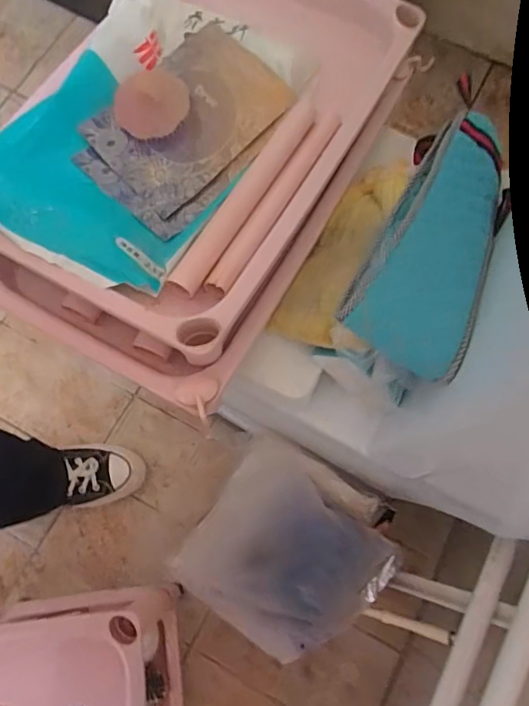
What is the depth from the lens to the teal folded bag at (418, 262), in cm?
41.9
